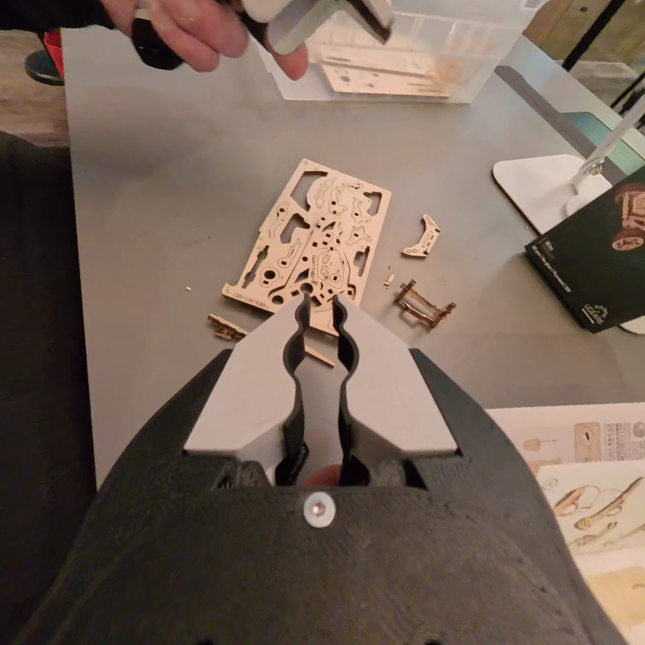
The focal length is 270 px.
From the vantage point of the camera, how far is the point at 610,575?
15.2 centimetres

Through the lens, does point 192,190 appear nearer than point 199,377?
No

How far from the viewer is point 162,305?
6.93 inches

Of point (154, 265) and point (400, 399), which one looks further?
point (154, 265)

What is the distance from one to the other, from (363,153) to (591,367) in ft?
0.920

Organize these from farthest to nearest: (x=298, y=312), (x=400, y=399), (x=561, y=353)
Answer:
(x=561, y=353), (x=298, y=312), (x=400, y=399)

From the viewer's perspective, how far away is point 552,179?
0.319 meters

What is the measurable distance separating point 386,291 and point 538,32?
350.1 cm

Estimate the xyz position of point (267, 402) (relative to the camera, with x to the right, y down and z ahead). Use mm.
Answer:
(-15, 22, 75)

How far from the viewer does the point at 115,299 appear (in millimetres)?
172

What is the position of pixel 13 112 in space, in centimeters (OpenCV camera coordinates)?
(-124.8, -84.9, 109.2)

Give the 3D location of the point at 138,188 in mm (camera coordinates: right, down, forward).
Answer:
(-144, -105, 212)

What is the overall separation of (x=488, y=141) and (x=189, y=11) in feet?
1.114

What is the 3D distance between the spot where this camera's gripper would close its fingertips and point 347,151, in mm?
206

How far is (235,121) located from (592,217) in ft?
1.057

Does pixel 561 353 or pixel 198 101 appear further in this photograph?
pixel 198 101

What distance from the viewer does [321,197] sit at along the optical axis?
9.51 inches

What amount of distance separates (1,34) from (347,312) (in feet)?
7.731

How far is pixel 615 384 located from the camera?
213mm

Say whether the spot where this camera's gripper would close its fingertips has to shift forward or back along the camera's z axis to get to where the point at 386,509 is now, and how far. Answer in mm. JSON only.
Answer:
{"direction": "back", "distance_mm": 103}

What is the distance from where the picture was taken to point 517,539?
4.9cm

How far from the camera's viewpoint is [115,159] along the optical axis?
21.9 cm

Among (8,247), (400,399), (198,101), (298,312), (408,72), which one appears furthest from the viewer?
(408,72)

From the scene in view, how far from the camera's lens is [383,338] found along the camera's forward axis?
0.099 metres

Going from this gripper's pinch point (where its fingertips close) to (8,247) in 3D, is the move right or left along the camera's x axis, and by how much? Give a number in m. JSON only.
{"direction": "left", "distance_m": 0.201}

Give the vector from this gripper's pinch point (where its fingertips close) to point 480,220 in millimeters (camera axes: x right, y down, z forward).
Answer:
(157, -86, 117)

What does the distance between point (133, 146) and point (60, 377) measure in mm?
196
